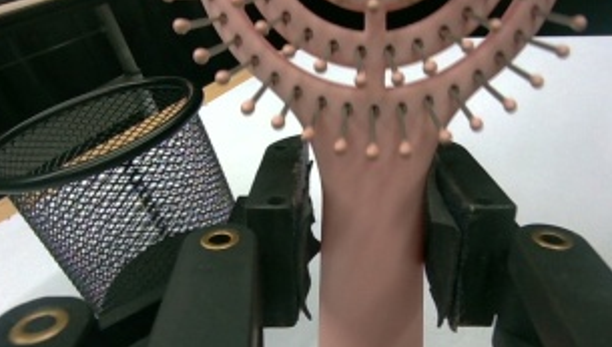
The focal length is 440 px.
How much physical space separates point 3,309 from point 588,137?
1.201ft

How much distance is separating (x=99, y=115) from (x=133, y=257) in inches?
3.05

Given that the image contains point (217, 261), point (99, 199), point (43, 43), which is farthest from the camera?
point (43, 43)

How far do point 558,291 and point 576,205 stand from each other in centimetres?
18.9

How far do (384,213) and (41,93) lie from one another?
1.83 meters

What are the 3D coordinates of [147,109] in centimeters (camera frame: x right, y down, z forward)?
(-7.7, -3.1, 21.8)

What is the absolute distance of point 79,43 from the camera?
5.276ft

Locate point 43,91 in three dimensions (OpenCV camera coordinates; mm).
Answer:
(-935, -292, 1620)

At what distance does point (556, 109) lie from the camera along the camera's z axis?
0.982 feet

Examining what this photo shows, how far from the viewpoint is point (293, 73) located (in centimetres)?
9.2

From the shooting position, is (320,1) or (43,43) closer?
(320,1)

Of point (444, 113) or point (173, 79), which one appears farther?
point (173, 79)

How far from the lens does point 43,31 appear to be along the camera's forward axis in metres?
1.55

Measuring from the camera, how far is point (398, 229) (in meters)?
0.09

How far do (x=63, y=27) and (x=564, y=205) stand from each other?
1.74m

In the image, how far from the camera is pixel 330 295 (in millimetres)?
99

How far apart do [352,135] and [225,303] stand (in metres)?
0.05

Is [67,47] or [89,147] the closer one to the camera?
[89,147]

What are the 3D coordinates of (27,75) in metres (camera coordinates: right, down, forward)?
(-0.965, -0.340, 1.581)

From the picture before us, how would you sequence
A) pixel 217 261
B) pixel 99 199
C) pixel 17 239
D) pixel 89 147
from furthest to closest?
pixel 17 239
pixel 89 147
pixel 99 199
pixel 217 261

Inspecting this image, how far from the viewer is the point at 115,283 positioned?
7.14 inches

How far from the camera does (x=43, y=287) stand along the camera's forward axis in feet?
0.86

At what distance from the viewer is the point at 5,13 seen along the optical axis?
0.96 metres
